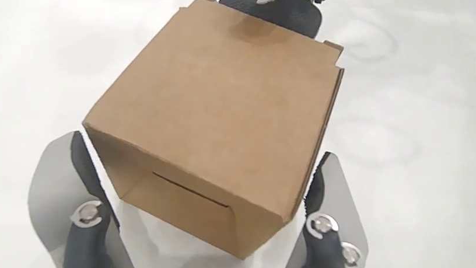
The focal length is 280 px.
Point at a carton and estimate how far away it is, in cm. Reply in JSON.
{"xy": [218, 109], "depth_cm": 10.6}
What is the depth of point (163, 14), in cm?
25.4
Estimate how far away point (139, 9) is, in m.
0.256
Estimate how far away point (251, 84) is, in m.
0.114
